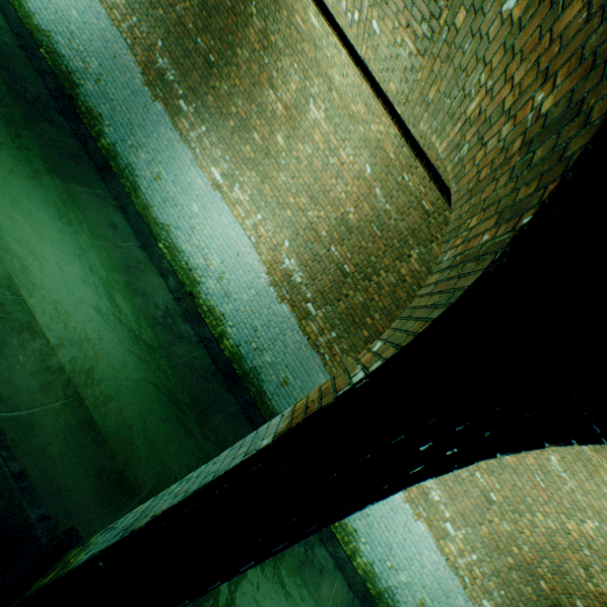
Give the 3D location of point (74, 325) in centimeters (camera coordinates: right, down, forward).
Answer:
(-298, 28, 425)

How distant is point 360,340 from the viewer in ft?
20.9

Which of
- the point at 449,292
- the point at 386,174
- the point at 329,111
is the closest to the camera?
the point at 449,292

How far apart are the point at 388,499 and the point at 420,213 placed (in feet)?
17.8

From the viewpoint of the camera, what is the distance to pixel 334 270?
6.35m

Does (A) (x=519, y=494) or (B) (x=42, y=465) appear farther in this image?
(A) (x=519, y=494)

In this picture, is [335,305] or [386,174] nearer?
[386,174]

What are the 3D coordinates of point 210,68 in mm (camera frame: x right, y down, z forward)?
(-1868, -4748, 6579)

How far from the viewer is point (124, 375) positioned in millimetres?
4578

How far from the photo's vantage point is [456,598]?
6.23 metres

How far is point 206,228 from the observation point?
672 cm

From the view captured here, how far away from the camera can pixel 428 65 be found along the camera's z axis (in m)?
2.96

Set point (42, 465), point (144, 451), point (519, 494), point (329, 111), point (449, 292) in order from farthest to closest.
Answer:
point (519, 494) > point (329, 111) > point (144, 451) > point (42, 465) > point (449, 292)

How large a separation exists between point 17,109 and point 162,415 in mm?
6096

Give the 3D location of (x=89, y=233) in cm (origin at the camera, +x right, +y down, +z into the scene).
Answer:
(-371, -121, 566)

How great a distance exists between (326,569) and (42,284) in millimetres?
6641

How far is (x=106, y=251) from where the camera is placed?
5795 millimetres

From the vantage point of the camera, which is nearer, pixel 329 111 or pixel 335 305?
pixel 329 111

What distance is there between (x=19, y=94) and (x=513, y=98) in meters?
8.33

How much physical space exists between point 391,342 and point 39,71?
950cm

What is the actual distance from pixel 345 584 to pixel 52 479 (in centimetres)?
598

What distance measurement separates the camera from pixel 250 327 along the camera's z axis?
6.61 metres

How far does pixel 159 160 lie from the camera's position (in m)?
6.82
